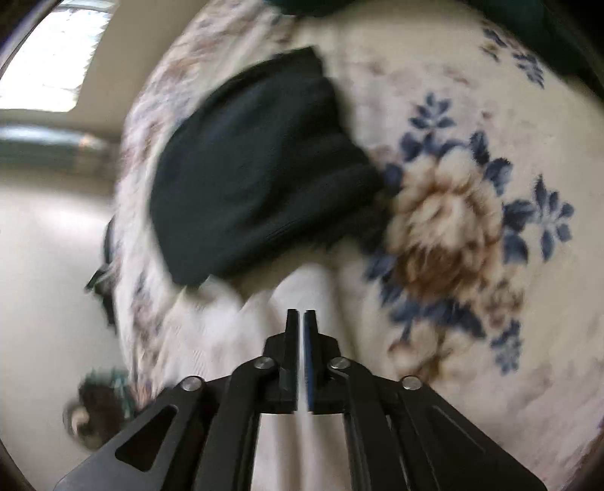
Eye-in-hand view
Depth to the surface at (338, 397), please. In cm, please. Approximately 6.1 cm.
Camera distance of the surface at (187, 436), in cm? Estimated at 3.9 cm.
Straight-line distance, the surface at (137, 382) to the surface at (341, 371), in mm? Approximately 591 mm.
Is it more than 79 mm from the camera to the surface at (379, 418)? no
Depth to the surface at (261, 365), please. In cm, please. The depth is 7.1 cm.
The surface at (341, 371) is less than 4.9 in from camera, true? yes
